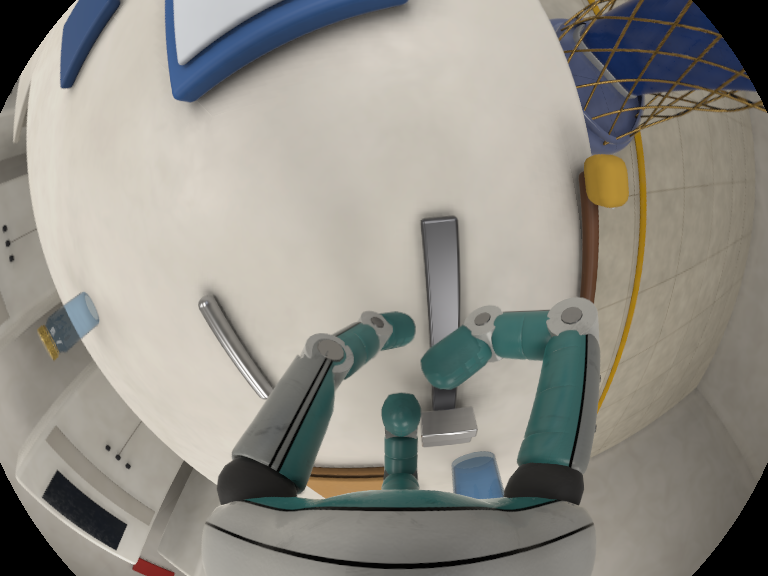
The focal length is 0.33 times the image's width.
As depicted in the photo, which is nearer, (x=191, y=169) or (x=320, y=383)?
(x=320, y=383)

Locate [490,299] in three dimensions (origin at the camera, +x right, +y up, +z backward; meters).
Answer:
(0.083, -0.009, -0.186)

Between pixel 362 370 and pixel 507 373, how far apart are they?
0.466ft

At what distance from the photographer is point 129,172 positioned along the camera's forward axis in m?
0.145

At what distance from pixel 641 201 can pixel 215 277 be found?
160.4 centimetres

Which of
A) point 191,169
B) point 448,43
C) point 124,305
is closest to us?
point 448,43

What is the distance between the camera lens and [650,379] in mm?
1324

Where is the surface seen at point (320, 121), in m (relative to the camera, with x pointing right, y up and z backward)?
(-0.041, 0.108, -0.137)

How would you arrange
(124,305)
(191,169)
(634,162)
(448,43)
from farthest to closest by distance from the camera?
(634,162) > (124,305) > (191,169) > (448,43)

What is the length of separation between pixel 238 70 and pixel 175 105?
0.070m

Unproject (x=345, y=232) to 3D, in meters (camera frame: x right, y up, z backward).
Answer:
(-0.026, 0.038, -0.170)

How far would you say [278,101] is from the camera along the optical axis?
0.129 meters

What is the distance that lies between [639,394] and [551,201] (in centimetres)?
290.3

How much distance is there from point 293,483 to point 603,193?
0.198 meters

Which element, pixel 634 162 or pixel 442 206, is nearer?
pixel 442 206

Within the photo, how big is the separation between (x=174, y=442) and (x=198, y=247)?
0.655 metres

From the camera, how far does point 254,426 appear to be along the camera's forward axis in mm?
50

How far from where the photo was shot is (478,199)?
0.154m

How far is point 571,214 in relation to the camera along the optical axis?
0.494ft

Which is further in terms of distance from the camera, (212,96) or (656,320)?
(656,320)

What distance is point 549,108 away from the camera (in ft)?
0.389

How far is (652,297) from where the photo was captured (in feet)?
3.211

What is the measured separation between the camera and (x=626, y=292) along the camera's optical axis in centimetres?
98.3
